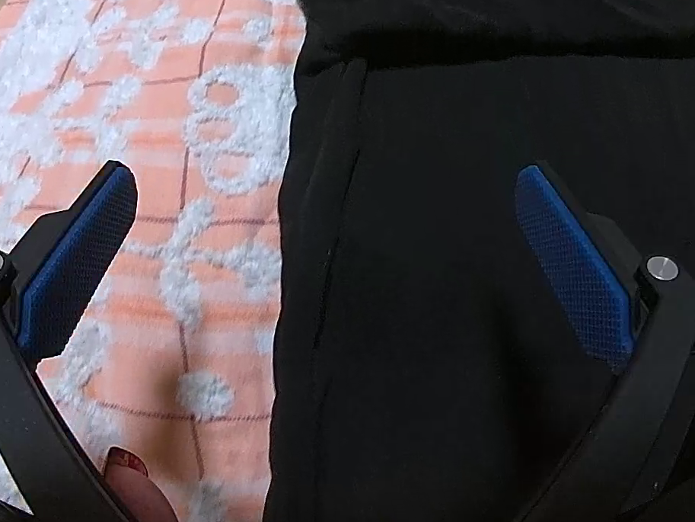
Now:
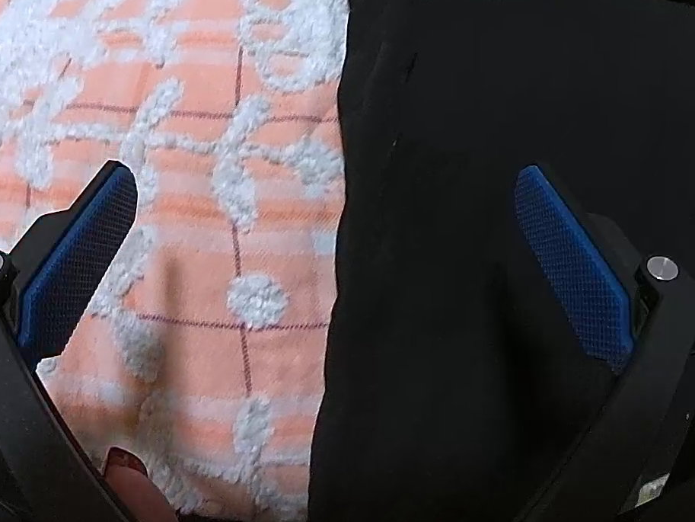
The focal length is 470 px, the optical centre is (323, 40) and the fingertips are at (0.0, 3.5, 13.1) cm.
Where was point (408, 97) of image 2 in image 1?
[348, 200]
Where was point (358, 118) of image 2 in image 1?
[298, 221]
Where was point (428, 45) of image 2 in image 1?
[374, 141]
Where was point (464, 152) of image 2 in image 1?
[406, 253]
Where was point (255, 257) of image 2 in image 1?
[201, 356]
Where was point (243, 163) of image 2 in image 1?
[188, 267]
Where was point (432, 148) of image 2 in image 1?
[372, 251]
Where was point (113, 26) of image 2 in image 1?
[68, 124]
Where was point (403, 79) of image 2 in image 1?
[346, 178]
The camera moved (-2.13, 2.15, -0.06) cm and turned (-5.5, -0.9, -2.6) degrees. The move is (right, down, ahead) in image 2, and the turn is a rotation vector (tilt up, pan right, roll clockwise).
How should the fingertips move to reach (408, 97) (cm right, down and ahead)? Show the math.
Match in image 1: (348, 200)
Lens distortion: small
With the camera's turn undone = (348, 200) rotated by (5.5, 0.9, 2.6) degrees = (349, 152)
Shift in x = 349 - 408 = -59 px
Pixels from centre = 349 - 323 = 26 px
Depth = (focal length * move right - pixels from centre * move ahead) / shift = (470 * (-2.13) - 26 * (-0.06)) / (-59) = (-1001.1 - (-1.56)) / (-59) = -999.54 / (-59) = 16.9 cm
Right of the camera = (x - centre x) * depth / focal length = (408 - 323) * 16.9 / 470 = 3.1 cm
Down from the camera = (y - centre y) * depth / focal length = (97 - 40) * 16.9 / 470 = 2.0 cm
Offset = (right, down, depth) - fingertips = (3.1, 2.0, 16.9) - (0.0, 3.5, 13.1) = (3.1, -1.5, 3.8) cm
Is that point where the fingertips would close? no
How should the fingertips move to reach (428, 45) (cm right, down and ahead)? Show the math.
Match in image 1: (374, 141)
Lens distortion: small
With the camera's turn undone = (374, 141) rotated by (5.5, 0.9, 2.6) degrees = (377, 97)
Shift in y = 97 - 45 = 52 px
Pixels from centre = 97 - 40 = 57 px
Depth = (focal length * move down - pixels from centre * move ahead) / shift = (470 * 2.15 - 57 * (-0.06)) / 52 = (1010.5 - (-3.42)) / 52 = 1013.92 / 52 = 19.5 cm
Right of the camera = (x - centre x) * depth / focal length = (428 - 323) * 19.5 / 470 = 4.4 cm
Down from the camera = (y - centre y) * depth / focal length = (45 - 40) * 19.5 / 470 = 0.2 cm
Offset = (right, down, depth) - fingertips = (4.4, 0.2, 19.5) - (0.0, 3.5, 13.1) = (4.4, -3.3, 6.4) cm
Is that point where the fingertips would close? no
